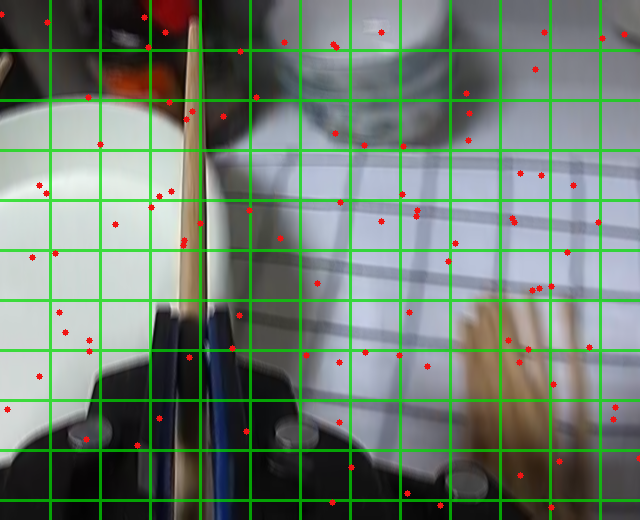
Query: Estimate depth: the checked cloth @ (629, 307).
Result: 27.3 centimetres.
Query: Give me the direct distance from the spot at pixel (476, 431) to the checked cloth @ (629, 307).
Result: 11.5 centimetres.
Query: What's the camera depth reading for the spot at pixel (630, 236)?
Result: 28.9 centimetres.
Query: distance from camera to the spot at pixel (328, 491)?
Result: 7.4 centimetres.
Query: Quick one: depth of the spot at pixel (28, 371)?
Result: 26.4 centimetres.
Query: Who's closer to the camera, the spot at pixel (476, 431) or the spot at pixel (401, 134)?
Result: The spot at pixel (476, 431).
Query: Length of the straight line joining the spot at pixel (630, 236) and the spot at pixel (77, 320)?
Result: 32.5 centimetres.
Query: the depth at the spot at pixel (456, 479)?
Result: 7.7 centimetres.
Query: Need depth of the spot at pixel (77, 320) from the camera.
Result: 28.3 centimetres.
